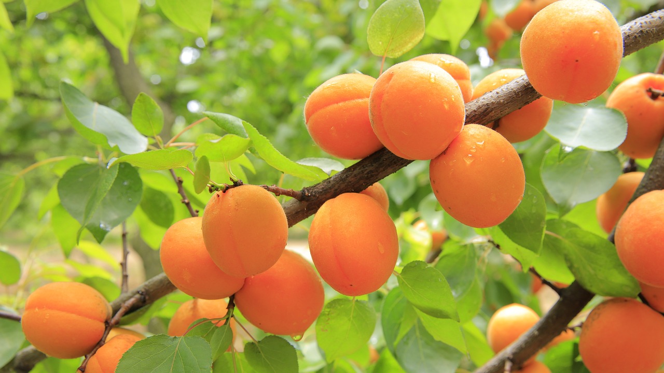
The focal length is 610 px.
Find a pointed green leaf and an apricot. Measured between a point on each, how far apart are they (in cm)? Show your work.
Pointed green leaf: pixel (99, 122), depth: about 33.5 cm
Apricot: pixel (478, 177), depth: about 24.9 cm
Difference in the image plane: about 19.1 cm
Depth difference = 33.5 - 24.9 = 8.6 cm
Distance = sqrt(difference in the image plane^2 + depth difference^2) = sqrt(19.1^2 + 8.6^2) = 20.9 cm
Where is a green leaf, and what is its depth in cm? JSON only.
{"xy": [594, 262], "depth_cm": 32.8}
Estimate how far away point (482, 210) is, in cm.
25.2
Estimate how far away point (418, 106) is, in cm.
24.7
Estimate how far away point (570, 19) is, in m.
0.249
